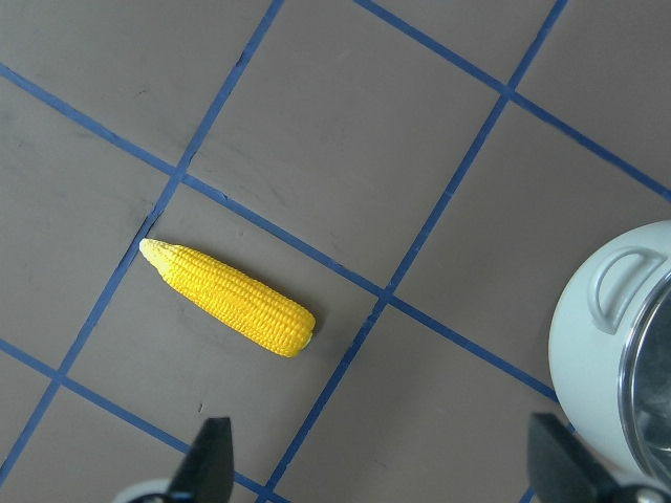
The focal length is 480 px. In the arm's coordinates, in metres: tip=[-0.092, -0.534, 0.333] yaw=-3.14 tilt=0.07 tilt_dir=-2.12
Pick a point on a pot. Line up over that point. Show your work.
Pot: at (611, 320)
Spot straight below the gripper: (339, 294)
Error right in the picture: about 0.210 m
Error up in the picture: about -0.007 m
Picture right, in the arm's axes = (cos(yaw), sin(yaw)) = (cos(-3.14), sin(-3.14)) = (-1.000, -0.002)
Picture up, in the arm's axes = (-sin(yaw), cos(yaw)) = (0.002, -1.000)
Move = error right * picture right + error up * picture up = 0.210 * (-1.000, -0.002) + (-0.007) * (0.002, -1.000) = (-0.210, 0.007) m
Goal = tip + move = (-0.092, -0.534) + (-0.210, 0.007) = (-0.302, -0.527) m
Distance to move = sqrt((-0.210)^2 + 0.007^2) = 0.210 m
Lined up already (within 0.02 m)? 0.210 >= 0.02, so no
